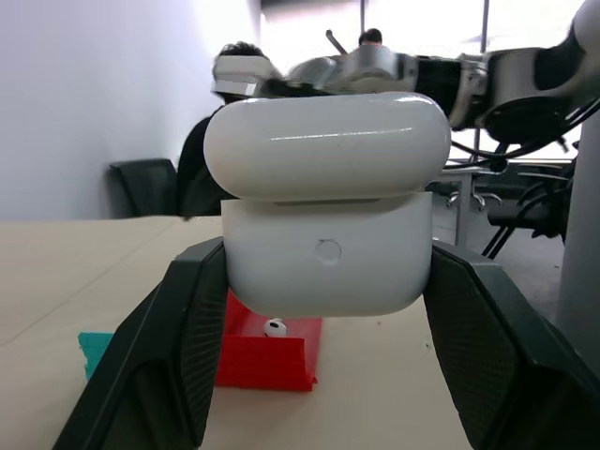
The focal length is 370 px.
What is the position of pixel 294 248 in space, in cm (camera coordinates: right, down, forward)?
(-0.1, 0.5, 8.6)

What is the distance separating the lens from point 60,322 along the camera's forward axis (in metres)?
0.359

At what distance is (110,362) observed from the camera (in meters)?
0.060

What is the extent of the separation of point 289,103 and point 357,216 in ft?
0.096

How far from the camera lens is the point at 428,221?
0.290 ft

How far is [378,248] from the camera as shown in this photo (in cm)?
8.4

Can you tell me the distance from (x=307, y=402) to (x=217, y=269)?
19.6cm

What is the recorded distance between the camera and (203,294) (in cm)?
7.5

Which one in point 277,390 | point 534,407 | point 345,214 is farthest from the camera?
point 277,390

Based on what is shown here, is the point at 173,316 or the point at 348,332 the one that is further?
the point at 348,332

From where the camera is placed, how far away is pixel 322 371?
278 mm

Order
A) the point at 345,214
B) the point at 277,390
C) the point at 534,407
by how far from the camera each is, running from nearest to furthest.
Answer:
the point at 534,407
the point at 345,214
the point at 277,390

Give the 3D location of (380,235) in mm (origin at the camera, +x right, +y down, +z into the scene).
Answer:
(18, 2, 84)

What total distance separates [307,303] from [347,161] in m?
0.035

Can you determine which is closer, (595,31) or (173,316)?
(173,316)

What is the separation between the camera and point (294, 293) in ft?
0.287

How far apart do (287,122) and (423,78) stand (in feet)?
0.933

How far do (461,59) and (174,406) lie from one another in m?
0.358

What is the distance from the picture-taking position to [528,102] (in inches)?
12.03

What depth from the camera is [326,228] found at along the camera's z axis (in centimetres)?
8.5

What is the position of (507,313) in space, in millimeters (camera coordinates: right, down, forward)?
(35, 15, 62)

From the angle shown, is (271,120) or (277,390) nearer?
(271,120)
